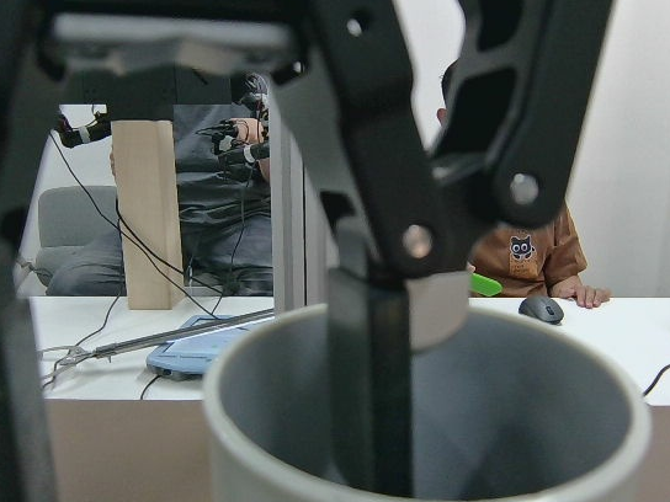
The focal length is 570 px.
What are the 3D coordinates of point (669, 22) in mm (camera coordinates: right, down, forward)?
(1352, -925, 2263)

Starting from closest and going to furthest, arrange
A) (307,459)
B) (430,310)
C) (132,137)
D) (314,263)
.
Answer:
(430,310) < (307,459) < (314,263) < (132,137)

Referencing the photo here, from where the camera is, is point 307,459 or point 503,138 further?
point 307,459

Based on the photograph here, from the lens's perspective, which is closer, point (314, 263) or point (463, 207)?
point (463, 207)

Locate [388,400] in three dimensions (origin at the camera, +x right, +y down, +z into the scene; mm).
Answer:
(10, 27, 102)

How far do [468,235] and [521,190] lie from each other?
0.038ft

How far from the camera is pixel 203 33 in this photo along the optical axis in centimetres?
8.1

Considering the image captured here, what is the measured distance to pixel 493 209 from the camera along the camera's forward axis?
96 millimetres

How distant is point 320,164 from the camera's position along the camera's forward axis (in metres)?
0.096

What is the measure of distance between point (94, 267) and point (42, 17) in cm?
141.7

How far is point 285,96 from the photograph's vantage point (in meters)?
0.098

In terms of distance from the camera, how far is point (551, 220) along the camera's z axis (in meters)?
0.099

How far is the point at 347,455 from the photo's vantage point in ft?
0.366

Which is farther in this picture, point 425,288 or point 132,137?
point 132,137

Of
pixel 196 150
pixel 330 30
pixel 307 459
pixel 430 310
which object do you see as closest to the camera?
pixel 330 30

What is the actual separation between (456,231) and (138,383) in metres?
0.869

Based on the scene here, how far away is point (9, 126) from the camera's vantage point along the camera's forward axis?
76mm

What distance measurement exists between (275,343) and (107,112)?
1.152 m

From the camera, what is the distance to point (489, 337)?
5.64 inches

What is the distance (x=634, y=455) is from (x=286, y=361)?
0.242 feet

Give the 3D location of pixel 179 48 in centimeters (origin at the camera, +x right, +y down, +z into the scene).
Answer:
(-2.2, -2.9, 8.2)

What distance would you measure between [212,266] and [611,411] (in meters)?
1.462

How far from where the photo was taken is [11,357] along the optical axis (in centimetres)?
9.1
